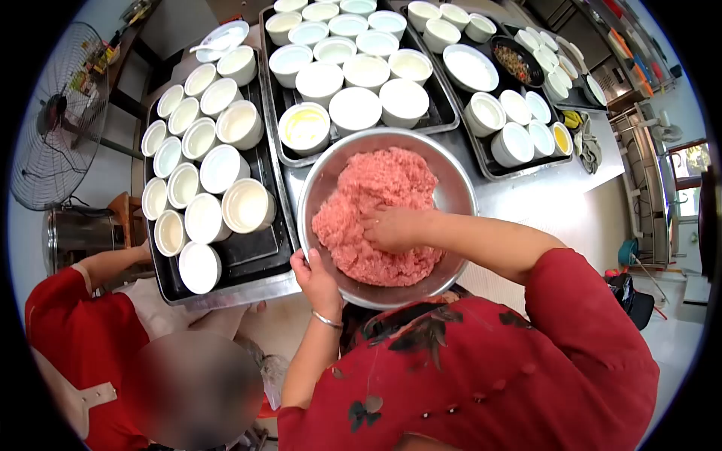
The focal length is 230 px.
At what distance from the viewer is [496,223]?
0.846 feet

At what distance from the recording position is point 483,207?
0.49 meters

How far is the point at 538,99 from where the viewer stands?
0.44 meters

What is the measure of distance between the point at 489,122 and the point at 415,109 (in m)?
0.18

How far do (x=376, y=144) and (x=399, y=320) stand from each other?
324 mm

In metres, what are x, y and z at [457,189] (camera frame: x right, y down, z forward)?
(0.183, -0.068, 0.422)

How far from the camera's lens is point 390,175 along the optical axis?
408 mm

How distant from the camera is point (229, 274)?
1.435ft

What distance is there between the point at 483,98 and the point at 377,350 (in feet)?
1.76

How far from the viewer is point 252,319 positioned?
1295 millimetres

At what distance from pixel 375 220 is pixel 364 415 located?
298 millimetres

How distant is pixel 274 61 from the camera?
0.39 m

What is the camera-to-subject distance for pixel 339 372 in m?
0.22

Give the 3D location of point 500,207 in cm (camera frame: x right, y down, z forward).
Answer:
(33.7, -4.3, 49.9)

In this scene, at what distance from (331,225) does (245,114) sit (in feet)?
0.96

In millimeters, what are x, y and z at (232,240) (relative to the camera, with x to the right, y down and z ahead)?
(-282, 34, 441)

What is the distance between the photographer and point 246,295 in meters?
0.43
